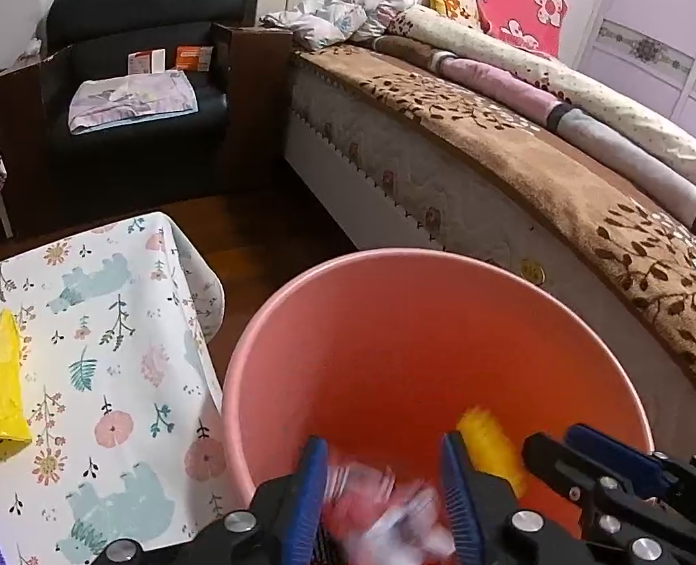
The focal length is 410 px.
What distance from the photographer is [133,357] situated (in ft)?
0.667

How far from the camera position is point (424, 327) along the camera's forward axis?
0.886 feet

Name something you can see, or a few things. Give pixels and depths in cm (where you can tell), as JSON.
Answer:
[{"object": "blurred wad", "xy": [393, 530]}, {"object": "pink bin", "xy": [316, 315], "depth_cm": 22.7}, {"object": "table", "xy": [131, 315], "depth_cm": 22.5}]

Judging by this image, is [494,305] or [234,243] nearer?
[494,305]

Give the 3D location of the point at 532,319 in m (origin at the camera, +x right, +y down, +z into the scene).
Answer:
(0.120, 0.022, 0.246)

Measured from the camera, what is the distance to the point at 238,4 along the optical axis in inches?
50.90

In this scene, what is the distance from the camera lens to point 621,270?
1.279 feet

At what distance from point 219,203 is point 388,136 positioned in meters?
0.658

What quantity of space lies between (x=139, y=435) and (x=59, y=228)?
3.912 feet

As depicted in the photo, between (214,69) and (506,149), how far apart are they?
1064mm

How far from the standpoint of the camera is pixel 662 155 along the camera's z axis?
21.45 inches

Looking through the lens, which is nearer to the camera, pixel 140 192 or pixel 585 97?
pixel 585 97

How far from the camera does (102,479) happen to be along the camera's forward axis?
150 millimetres

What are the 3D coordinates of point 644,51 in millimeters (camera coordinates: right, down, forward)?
(1897, -1675, 1872)

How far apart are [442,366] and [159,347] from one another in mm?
190

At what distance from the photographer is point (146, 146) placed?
1.011m

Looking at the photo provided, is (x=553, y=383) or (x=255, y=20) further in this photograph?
(x=255, y=20)

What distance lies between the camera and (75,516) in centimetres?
13.2
